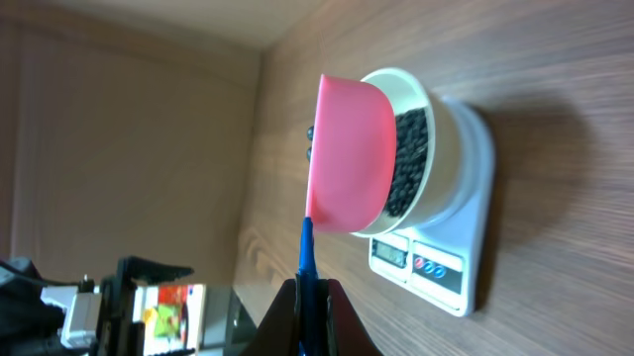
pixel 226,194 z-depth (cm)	104
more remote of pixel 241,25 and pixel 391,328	pixel 241,25
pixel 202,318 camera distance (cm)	223
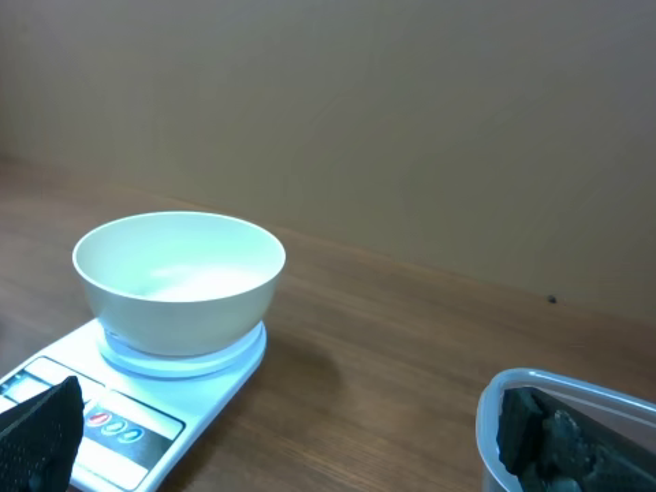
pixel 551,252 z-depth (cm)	58
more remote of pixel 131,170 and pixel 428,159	pixel 131,170
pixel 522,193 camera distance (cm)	56
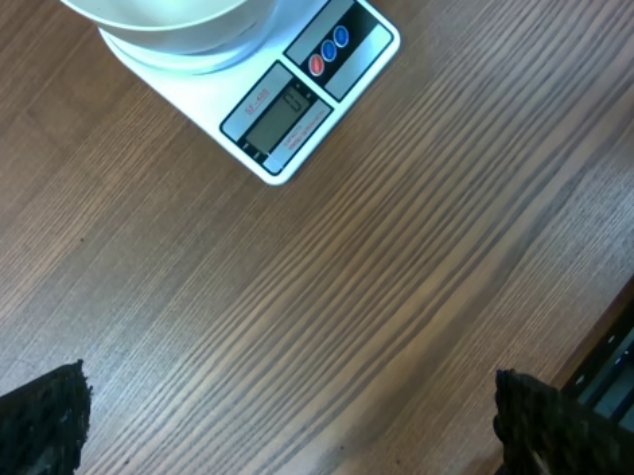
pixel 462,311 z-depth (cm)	34
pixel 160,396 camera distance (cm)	32
